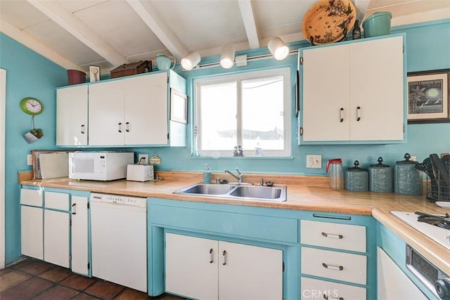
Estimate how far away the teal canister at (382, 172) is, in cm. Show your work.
Edge pixels: (380, 156), (380, 192)
Actual span ≈ 28.2 cm
Span in pixels = 192 - 156 = 36 px
Focal length ≈ 190 px
Depth = focal length × actual span / span in pixels = 190 × 28.2 / 36 = 148.8 cm
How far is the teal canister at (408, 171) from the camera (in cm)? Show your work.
Edge pixels: (407, 152), (407, 195)
Actual span ≈ 31.0 cm
Span in pixels = 195 - 152 = 43 px
Depth = focal length × actual span / span in pixels = 190 × 31.0 / 43 = 137.0 cm
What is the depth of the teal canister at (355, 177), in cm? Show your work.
Edge pixels: (356, 159), (356, 191)
Actual span ≈ 25.5 cm
Span in pixels = 191 - 159 = 32 px
Depth = focal length × actual span / span in pixels = 190 × 25.5 / 32 = 151.4 cm
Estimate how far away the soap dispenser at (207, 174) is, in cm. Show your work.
Edge pixels: (207, 163), (207, 183)
Actual span ≈ 20.7 cm
Span in pixels = 183 - 163 = 20 px
Depth = focal length × actual span / span in pixels = 190 × 20.7 / 20 = 196.7 cm
